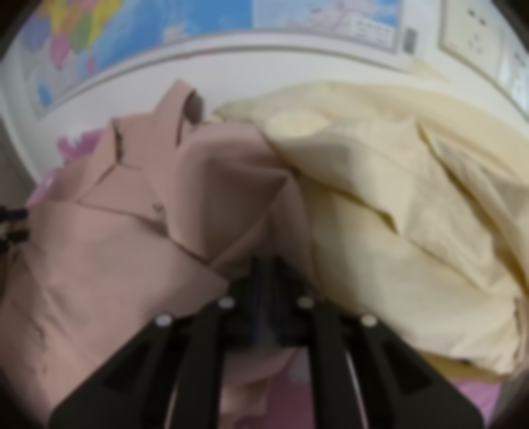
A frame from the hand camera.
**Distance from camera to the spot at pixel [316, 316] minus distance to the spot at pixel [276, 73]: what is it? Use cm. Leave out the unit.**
-5.8

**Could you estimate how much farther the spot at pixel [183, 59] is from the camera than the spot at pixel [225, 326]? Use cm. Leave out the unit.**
5.6

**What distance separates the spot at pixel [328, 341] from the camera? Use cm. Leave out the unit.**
5.6

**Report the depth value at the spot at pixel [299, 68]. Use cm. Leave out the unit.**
12.0

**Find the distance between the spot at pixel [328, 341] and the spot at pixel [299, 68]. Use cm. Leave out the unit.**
16.2

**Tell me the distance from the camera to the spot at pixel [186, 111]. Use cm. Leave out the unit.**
16.7

